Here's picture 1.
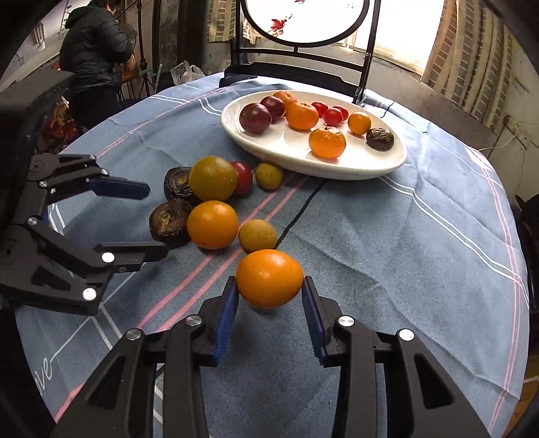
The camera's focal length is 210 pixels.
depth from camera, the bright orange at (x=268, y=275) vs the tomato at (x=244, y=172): closer
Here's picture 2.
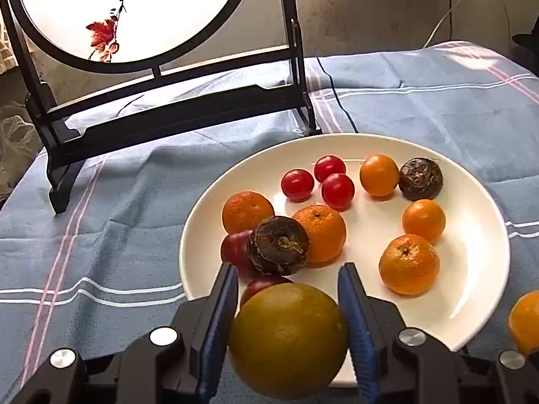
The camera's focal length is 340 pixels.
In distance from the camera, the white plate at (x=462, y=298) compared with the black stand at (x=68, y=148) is closer.
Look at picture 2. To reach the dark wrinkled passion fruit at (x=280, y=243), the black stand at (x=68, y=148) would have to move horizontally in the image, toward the right.
